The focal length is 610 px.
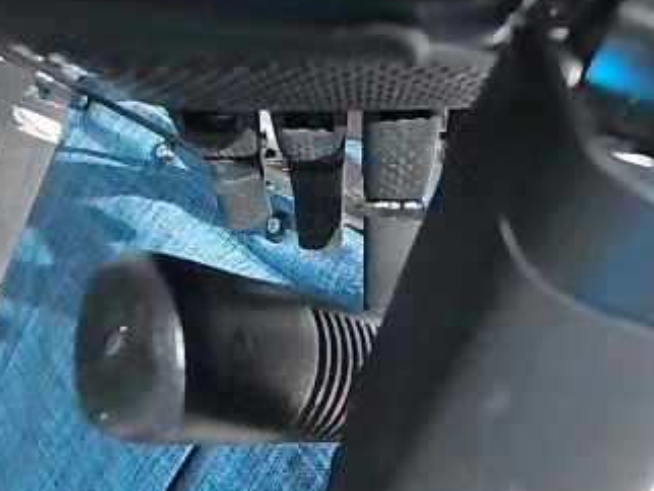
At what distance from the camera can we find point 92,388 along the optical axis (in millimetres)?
69

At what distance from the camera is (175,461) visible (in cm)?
24.8

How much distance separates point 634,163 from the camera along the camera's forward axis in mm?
40

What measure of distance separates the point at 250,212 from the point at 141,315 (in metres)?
0.10

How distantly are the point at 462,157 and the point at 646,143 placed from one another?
14mm

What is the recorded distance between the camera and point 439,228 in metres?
0.05

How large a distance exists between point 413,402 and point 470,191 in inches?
0.70

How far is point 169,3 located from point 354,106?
30 millimetres

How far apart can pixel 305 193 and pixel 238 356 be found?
97 millimetres

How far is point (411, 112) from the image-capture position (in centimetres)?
13.3

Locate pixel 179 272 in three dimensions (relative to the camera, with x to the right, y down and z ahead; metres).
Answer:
(-0.017, 0.003, 0.073)

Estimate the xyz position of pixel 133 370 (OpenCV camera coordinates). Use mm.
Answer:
(-21, 14, 67)

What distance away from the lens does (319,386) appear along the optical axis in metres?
0.09

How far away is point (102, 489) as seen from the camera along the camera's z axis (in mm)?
276

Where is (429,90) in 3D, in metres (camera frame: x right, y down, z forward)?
(0.012, -0.018, 0.073)

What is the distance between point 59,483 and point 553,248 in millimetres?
324

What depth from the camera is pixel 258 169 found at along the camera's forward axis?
0.15 metres

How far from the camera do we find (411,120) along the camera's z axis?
0.14m
